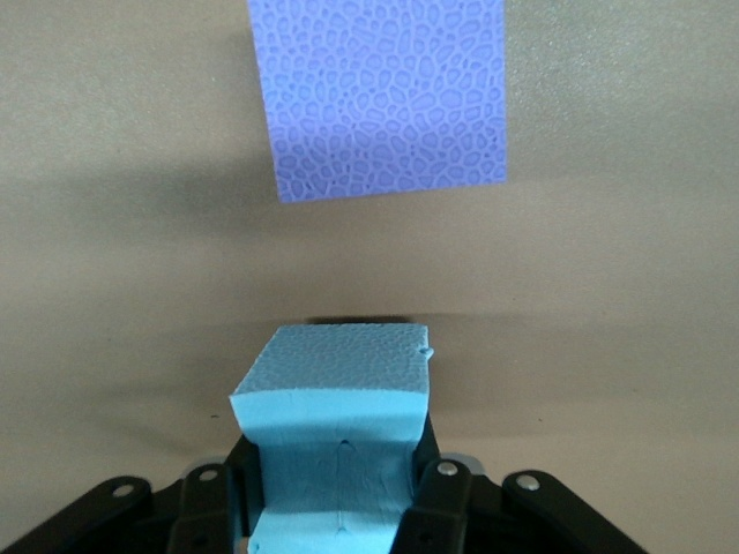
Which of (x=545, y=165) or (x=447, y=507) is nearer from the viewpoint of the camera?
(x=447, y=507)

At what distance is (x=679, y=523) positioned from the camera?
0.208 metres

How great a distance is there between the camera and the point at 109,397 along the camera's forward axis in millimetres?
203

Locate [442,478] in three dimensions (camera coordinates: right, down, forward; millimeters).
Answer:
(18, 51, 114)

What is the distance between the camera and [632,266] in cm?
17.2

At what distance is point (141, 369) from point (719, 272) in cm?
24.2

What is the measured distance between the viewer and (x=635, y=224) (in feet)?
0.547

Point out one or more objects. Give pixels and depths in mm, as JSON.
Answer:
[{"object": "purple block", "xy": [379, 95], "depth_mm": 102}, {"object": "blue block", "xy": [334, 433], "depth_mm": 131}]

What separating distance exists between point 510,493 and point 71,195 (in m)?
0.187

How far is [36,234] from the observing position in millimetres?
181

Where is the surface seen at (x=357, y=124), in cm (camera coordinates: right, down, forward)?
(-0.4, -3.6, 10.5)

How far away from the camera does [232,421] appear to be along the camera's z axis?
0.204 m

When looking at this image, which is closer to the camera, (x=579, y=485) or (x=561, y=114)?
(x=561, y=114)

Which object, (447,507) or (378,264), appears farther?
(378,264)

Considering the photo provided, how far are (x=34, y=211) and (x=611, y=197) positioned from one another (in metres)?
0.225

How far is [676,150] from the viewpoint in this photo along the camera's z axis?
15.8 cm

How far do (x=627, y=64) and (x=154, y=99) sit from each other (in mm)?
167

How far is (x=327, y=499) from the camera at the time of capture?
135 mm
